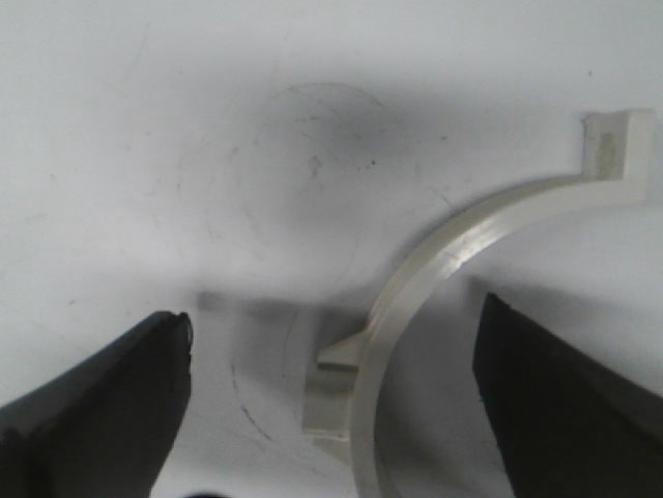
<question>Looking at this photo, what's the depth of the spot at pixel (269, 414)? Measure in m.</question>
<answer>Approximately 0.140 m.</answer>
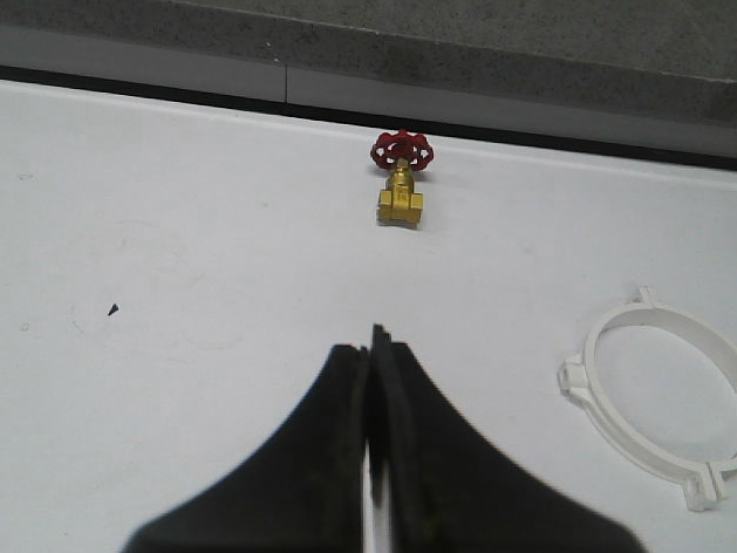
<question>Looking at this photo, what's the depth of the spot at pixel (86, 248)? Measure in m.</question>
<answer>Approximately 0.408 m.</answer>
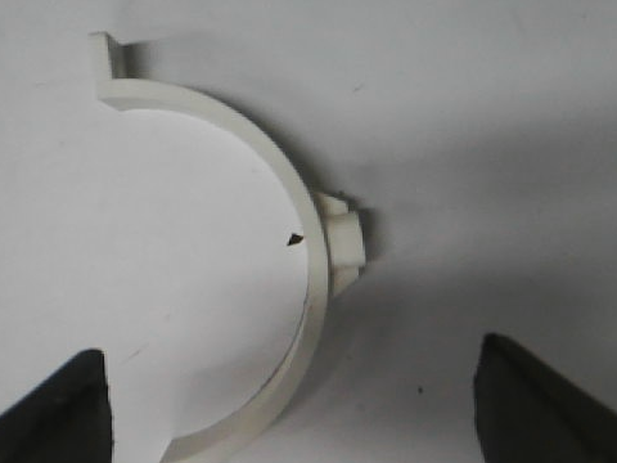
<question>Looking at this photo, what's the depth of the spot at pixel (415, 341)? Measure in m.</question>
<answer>Approximately 0.213 m.</answer>
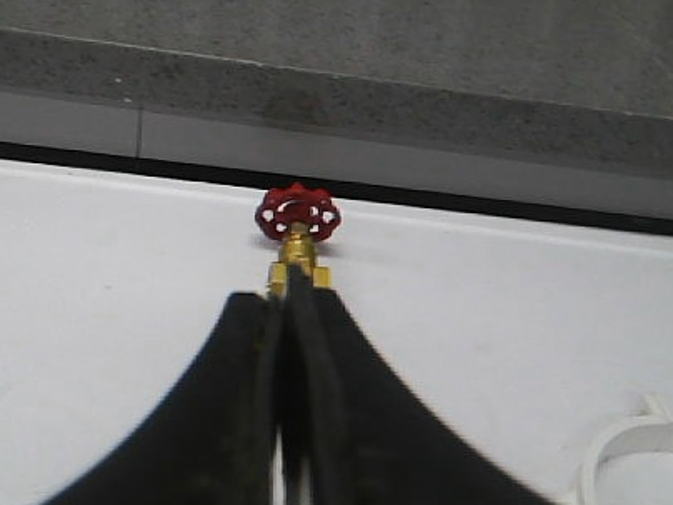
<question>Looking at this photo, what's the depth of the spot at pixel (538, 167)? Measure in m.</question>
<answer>Approximately 0.571 m.</answer>
